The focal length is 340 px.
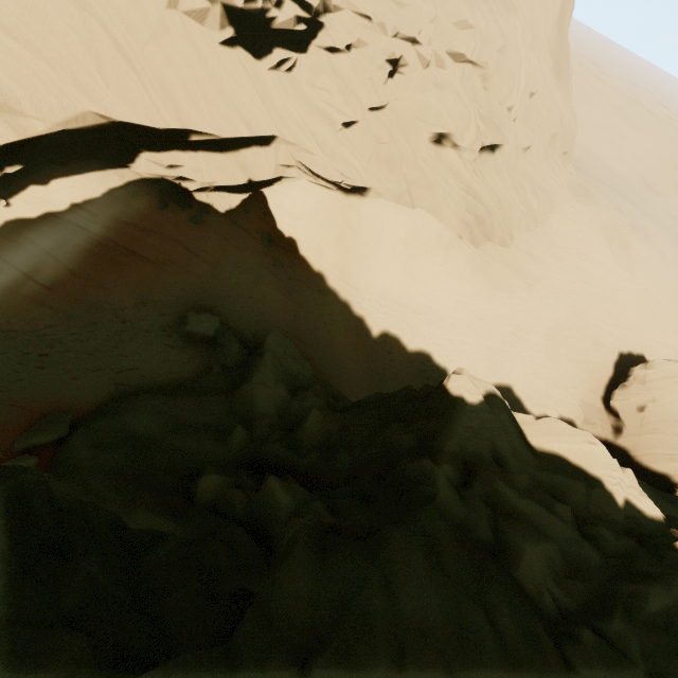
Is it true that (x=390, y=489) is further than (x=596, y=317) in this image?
No

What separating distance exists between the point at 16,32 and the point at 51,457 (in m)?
12.7

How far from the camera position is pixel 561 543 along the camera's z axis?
22.9ft

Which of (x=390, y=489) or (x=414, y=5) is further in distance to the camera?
(x=414, y=5)

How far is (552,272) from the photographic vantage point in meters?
29.5

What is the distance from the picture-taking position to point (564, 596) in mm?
6152

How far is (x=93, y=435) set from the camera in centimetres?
1033

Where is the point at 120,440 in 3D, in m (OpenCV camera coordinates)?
(-6.77, 3.13, 10.48)

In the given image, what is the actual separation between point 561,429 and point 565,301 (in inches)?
929

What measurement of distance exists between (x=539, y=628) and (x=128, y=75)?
1888cm

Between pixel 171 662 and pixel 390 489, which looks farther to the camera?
pixel 390 489

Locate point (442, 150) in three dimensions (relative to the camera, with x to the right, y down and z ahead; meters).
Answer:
(7.26, -13.21, 23.81)

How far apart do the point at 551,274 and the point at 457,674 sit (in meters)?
32.2

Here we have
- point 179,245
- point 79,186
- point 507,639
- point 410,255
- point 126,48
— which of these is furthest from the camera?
point 410,255

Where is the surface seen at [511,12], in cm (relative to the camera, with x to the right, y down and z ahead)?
(1030, -1955, 2028)

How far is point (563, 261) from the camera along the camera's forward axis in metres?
30.5

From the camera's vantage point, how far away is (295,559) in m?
4.50

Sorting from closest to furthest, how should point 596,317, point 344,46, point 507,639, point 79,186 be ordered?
1. point 507,639
2. point 79,186
3. point 344,46
4. point 596,317

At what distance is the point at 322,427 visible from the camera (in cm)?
1062

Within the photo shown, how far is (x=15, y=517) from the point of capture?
330cm

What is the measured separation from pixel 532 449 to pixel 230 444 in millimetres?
9116

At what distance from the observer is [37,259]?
1296cm

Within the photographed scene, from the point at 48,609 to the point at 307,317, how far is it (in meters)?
17.2
